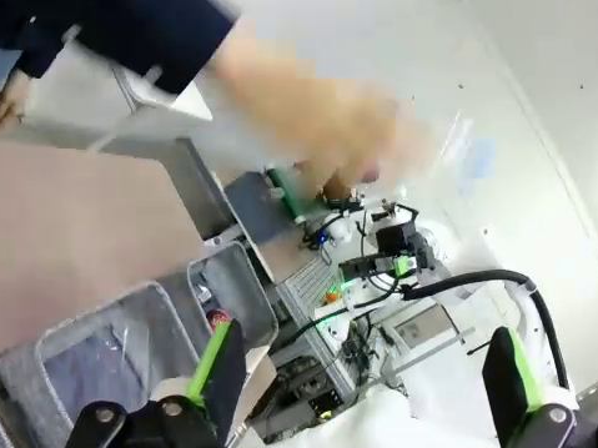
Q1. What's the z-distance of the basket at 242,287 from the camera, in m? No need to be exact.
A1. 0.97 meters

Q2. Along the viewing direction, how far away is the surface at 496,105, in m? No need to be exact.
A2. 2.60 meters

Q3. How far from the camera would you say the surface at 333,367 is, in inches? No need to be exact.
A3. 73 inches

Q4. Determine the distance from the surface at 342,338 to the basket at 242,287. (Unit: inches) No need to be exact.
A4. 45 inches

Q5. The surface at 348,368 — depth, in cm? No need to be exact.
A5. 193 centimeters

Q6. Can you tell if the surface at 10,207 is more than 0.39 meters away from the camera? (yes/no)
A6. yes

